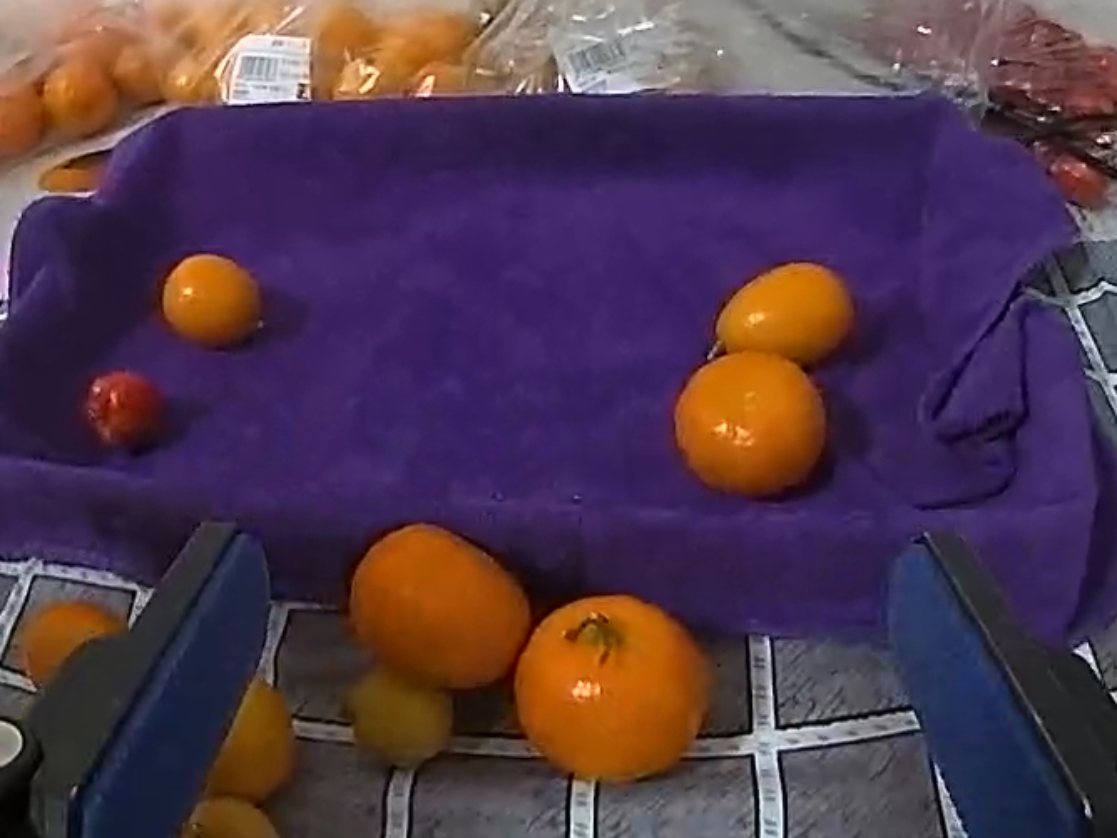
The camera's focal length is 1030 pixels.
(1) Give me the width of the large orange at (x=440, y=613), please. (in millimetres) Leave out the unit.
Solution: 41
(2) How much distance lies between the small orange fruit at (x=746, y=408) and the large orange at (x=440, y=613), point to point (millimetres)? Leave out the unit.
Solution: 99
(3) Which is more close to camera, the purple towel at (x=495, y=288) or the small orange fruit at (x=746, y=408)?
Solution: small orange fruit
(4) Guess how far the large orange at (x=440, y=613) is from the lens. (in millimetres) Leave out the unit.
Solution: 219
